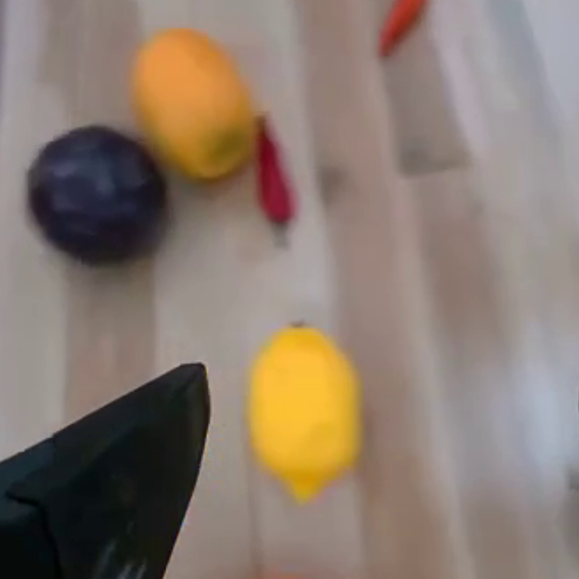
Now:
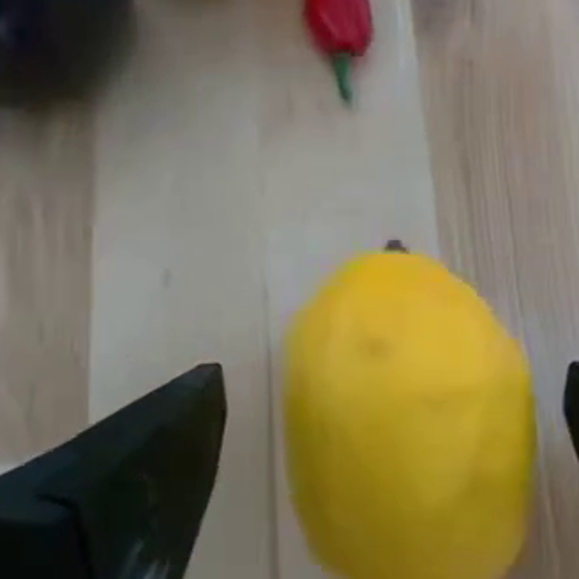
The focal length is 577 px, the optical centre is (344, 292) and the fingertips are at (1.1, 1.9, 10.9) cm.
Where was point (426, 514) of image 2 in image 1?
[297, 441]
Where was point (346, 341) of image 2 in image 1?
[271, 371]
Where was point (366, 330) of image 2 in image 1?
[275, 370]
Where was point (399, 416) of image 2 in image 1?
[290, 406]
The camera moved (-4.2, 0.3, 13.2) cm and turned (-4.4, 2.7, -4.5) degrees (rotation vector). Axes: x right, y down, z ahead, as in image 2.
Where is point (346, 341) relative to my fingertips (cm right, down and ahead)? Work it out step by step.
In image 1: (271, 371)
Lens distortion: small
Corrected for the turn = (271, 371) rotated by (4.4, -2.7, 4.5) degrees = (240, 320)
Parallax in x = 240 - 346 = -106 px
Pixels from centre = 240 - 344 = -104 px
Depth = (focal length * move right - pixels from centre * move ahead) / parallax = (577 * (-4.2) - (-104) * 13.2) / (-106) = (-2423.4 - (-1372.8)) / (-106) = -1050.6 / (-106) = 9.9 cm
Right of the camera = (x - centre x) * depth / focal length = (346 - 344) * 9.9 / 577 = 0.0 cm
Down from the camera = (y - centre y) * depth / focal length = (341 - 292) * 9.9 / 577 = 0.8 cm
Offset = (right, down, depth) - fingertips = (0.0, 0.8, 9.9) - (1.1, 1.9, 10.9) = (-1.1, -1.1, -1.0) cm
Between the fingers? maybe
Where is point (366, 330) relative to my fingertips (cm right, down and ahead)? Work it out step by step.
In image 1: (275, 370)
Lens distortion: small
Corrected for the turn = (275, 370) rotated by (4.4, -2.7, 4.5) degrees = (244, 319)
Parallax in x = 244 - 366 = -122 px
Pixels from centre = 244 - 344 = -100 px
Depth = (focal length * move right - pixels from centre * move ahead) / parallax = (577 * (-4.2) - (-100) * 13.2) / (-122) = (-2423.4 - (-1320)) / (-122) = -1103.4 / (-122) = 9.0 cm
Right of the camera = (x - centre x) * depth / focal length = (366 - 344) * 9.0 / 577 = 0.3 cm
Down from the camera = (y - centre y) * depth / focal length = (330 - 292) * 9.0 / 577 = 0.6 cm
Offset = (right, down, depth) - fingertips = (0.3, 0.6, 9.0) - (1.1, 1.9, 10.9) = (-0.8, -1.3, -1.9) cm
Between the fingers? no
